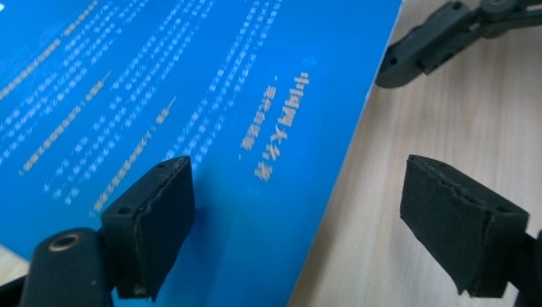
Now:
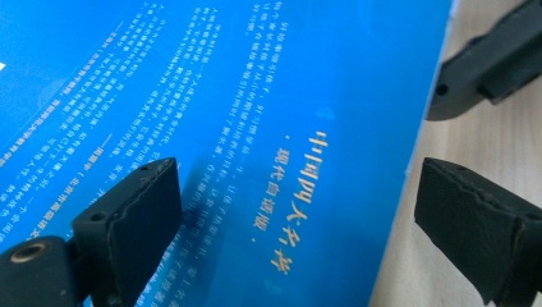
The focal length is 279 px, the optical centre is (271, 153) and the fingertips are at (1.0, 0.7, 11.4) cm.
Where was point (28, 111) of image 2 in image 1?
[30, 49]
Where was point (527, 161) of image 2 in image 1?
[456, 127]
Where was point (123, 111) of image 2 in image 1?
[122, 52]
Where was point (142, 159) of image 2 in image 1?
[140, 92]
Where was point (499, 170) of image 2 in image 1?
[436, 133]
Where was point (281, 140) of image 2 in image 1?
[270, 80]
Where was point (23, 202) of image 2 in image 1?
[28, 125]
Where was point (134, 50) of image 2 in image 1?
[133, 1]
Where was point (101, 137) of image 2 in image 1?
[101, 73]
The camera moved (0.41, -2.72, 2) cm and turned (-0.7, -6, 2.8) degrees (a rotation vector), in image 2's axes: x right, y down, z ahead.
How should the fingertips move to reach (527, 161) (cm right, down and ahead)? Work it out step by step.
Match in image 1: (456, 127)
Lens distortion: small
Corrected for the turn = (456, 127) rotated by (0.7, 6, -2.8) degrees = (500, 111)
Shift in y = 111 - 161 = -50 px
Pixels from centre = 111 - 153 = -42 px
Depth = (focal length * move down - pixels from centre * move ahead) / shift = (279 * (-2.72) - (-42) * 2) / (-50) = (-758.88 - (-84)) / (-50) = -674.88 / (-50) = 13.5 cm
Right of the camera: about 12.6 cm
Down from the camera: about 0.4 cm
Offset = (right, down, depth) - fingertips = (12.6, 0.4, 13.5) - (1.0, 0.7, 11.4) = (11.6, -0.3, 2.1) cm
Between the fingers? no
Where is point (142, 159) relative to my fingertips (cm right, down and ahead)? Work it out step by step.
Match in image 1: (140, 92)
Lens distortion: small
Corrected for the turn = (140, 92) rotated by (0.7, 6, -2.8) degrees = (171, 97)
Shift in y = 97 - 159 = -62 px
Pixels from centre = 97 - 153 = -56 px
Depth = (focal length * move down - pixels from centre * move ahead) / shift = (279 * (-2.72) - (-56) * 2) / (-62) = (-758.88 - (-112)) / (-62) = -646.88 / (-62) = 10.4 cm
Right of the camera = (x - centre x) * depth / focal length = (142 - 271) * 10.4 / 279 = -4.8 cm
Down from the camera = (y - centre y) * depth / focal length = (159 - 153) * 10.4 / 279 = 0.2 cm
Offset = (right, down, depth) - fingertips = (-4.8, 0.2, 10.4) - (1.0, 0.7, 11.4) = (-5.8, -0.5, -1.0) cm
Between the fingers? no
